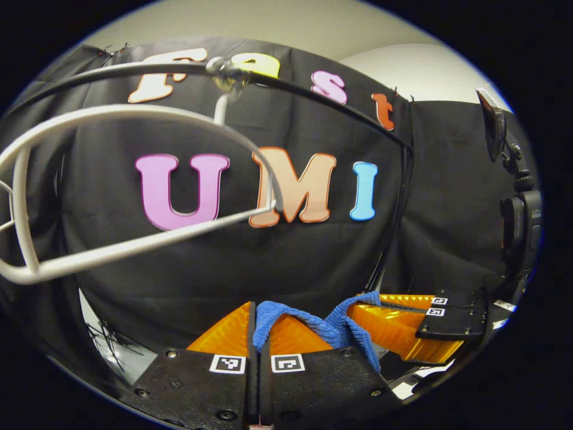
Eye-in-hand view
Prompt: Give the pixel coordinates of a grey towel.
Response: I can't spot any grey towel.

Prompt: What's the camera depth reading for the spot at pixel (406,226), in cm? Use a full sentence.
Response: The scene depth at the spot at pixel (406,226) is 74.0 centimeters.

Prompt: 200 centimeters: is the spot at pixel (341,293) farther than that from the camera?
Response: No

